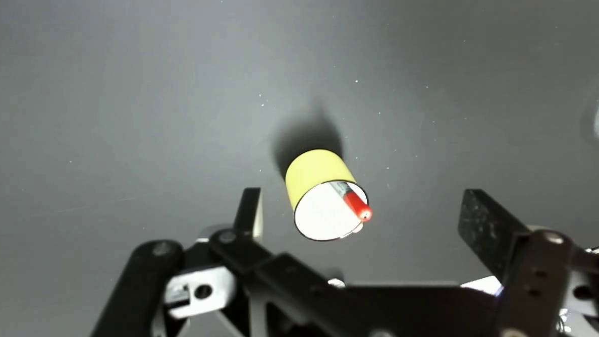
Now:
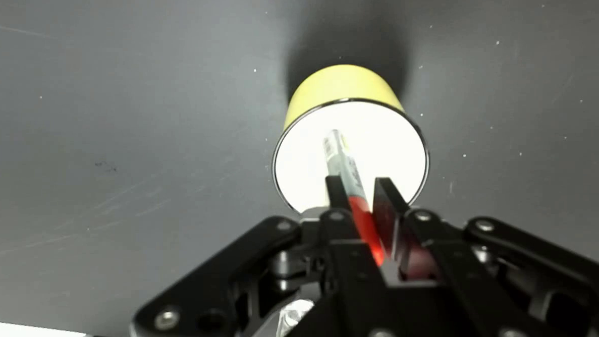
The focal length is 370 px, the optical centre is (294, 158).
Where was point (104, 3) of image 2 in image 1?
[170, 170]
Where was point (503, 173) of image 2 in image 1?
[412, 168]
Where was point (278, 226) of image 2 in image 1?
on the gripper
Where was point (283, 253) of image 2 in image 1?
on the gripper
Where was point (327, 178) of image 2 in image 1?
moved
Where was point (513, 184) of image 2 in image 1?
[420, 171]
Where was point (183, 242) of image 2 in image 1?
hidden
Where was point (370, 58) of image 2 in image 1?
[319, 143]
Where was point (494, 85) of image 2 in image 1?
[387, 131]
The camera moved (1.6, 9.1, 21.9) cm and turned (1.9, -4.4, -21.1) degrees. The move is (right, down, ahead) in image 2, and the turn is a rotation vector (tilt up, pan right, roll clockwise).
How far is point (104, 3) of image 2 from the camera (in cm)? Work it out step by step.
Match in image 1: (170, 170)
Lens distortion: small
Without the rotation = (170, 170) rotated by (-1.9, 4.4, 21.1) degrees = (202, 142)
Shift in y = 142 - 3 = 139 px
Pixels from centre = 142 - 158 = -16 px
Depth = (focal length * move down - pixels from centre * move ahead) / shift = (370 * 9.1 - (-16) * 21.9) / 139 = (3367 - (-350.4)) / 139 = 3717.4 / 139 = 26.7 cm
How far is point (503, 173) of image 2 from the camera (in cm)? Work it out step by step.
Match in image 1: (412, 168)
Lens distortion: small
Without the rotation = (412, 168) rotated by (-1.9, 4.4, 21.1) degrees = (430, 229)
Shift in x = 430 - 503 = -73 px
Pixels from centre = 430 - 294 = 136 px
Depth = (focal length * move right - pixels from centre * move ahead) / shift = (370 * 1.6 - 136 * 21.9) / (-73) = (592 - 2978.4) / (-73) = -2386.4 / (-73) = 32.7 cm
